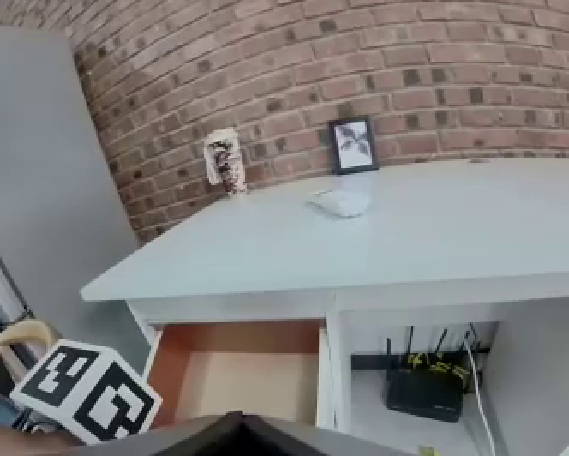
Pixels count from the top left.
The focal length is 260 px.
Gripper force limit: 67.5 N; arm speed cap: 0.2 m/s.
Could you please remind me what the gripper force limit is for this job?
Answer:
The gripper force limit is 67.5 N.
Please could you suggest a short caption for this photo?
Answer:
White desk against a brick wall
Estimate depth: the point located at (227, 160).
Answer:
703 mm
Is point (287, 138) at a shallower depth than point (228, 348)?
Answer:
No
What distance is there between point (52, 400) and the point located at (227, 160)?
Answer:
669 mm
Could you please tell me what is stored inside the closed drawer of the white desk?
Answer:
The drawer is actually open, and it looks empty.
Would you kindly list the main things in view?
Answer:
Desk, drawer, picture frame, floral-patterned item, white object, black router-like device, marker cube, brick wall
